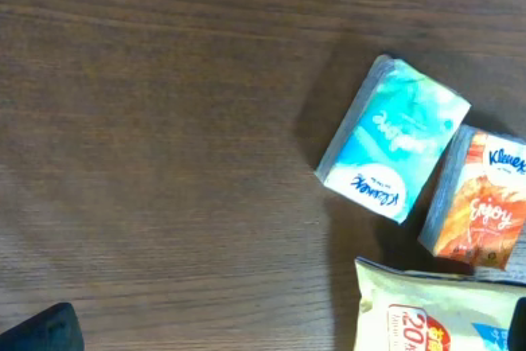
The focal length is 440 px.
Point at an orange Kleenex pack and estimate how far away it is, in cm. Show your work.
Location: (495, 164)
Edge pixels: (464, 262), (504, 136)
Apparent span = √((504 - 464)² + (262 - 136)²) = 132 px
True span ≈ 7.3 cm
Distance from the camera = focal length · true span / apparent span = 440 · 7.3 / 132 = 24.3 cm
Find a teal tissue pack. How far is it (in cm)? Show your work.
Location: (406, 113)
Edge pixels: (355, 201), (426, 77)
Apparent span = √((426 - 355)² + (201 - 77)²) = 143 px
True span ≈ 7.2 cm
Distance from the camera = focal length · true span / apparent span = 440 · 7.2 / 143 = 22.2 cm
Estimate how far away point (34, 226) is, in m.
0.230
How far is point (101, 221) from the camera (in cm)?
23.5
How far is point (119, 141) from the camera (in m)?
0.228
